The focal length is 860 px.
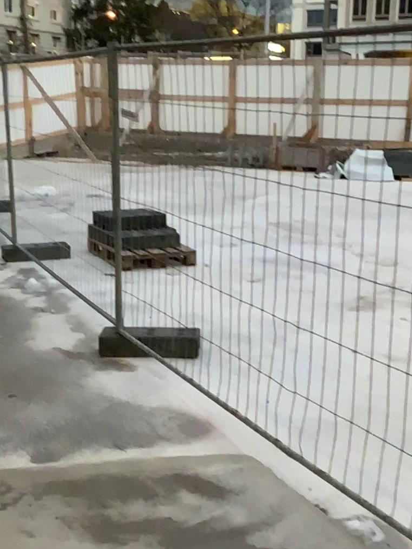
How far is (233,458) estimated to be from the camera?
4056mm

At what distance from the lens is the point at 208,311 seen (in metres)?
4.58

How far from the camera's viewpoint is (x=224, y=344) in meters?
4.43

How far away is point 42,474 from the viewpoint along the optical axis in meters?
3.86

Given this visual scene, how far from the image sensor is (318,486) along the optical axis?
3.73 metres

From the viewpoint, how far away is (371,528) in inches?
135

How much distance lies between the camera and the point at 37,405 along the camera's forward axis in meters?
4.74

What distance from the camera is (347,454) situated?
3.54 metres

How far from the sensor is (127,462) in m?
4.01
